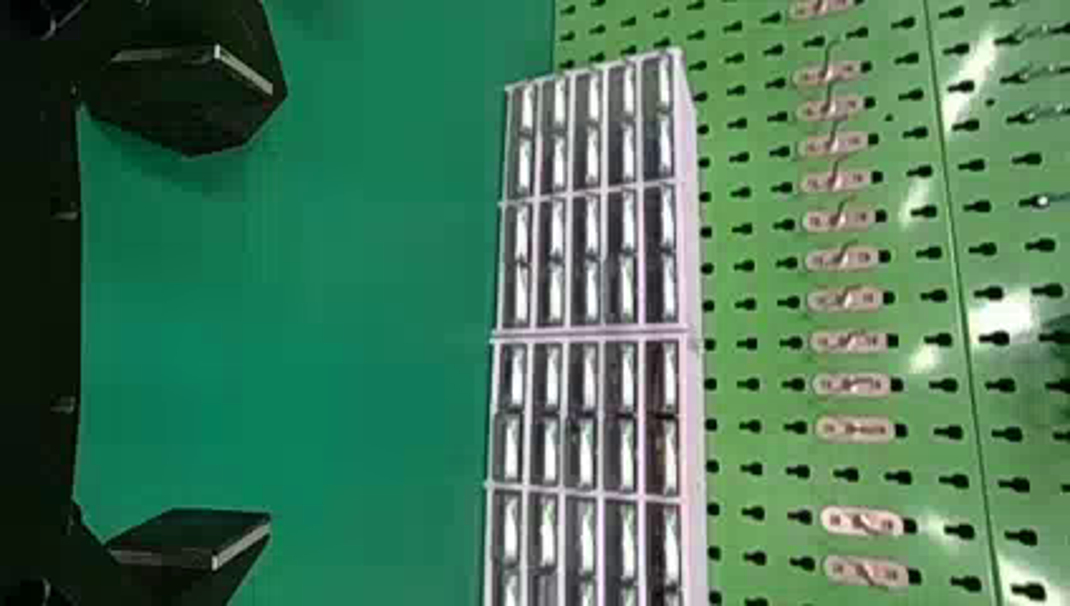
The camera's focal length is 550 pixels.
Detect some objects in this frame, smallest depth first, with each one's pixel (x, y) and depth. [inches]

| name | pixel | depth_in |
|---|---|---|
| white plastic drawer organizer | [596, 496] | 21.6 |
| green metal pegboard | [846, 465] | 23.8 |
| green metal pegboard | [1005, 135] | 23.9 |
| pegboard hook | [1023, 34] | 24.4 |

